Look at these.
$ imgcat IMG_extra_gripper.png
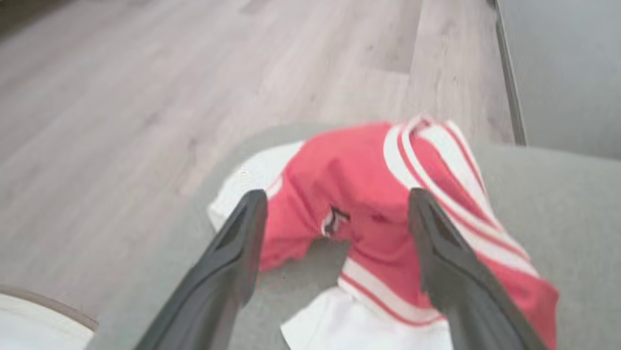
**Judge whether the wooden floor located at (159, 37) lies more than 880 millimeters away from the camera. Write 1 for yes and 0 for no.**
1

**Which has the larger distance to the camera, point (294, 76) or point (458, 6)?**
point (458, 6)

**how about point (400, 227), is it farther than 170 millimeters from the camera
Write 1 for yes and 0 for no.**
1

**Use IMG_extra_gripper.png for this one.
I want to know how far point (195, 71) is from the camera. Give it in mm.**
1187

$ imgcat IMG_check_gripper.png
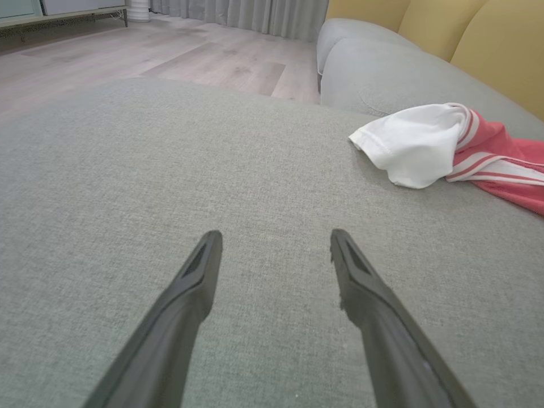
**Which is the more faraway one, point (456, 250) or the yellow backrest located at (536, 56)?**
yellow backrest located at (536, 56)

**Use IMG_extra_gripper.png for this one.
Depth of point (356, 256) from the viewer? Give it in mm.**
255

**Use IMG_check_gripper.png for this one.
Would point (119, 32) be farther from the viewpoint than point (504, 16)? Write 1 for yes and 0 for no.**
1

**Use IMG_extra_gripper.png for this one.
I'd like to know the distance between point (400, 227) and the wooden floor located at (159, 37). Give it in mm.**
1413

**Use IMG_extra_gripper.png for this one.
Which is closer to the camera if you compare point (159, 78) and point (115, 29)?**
point (159, 78)

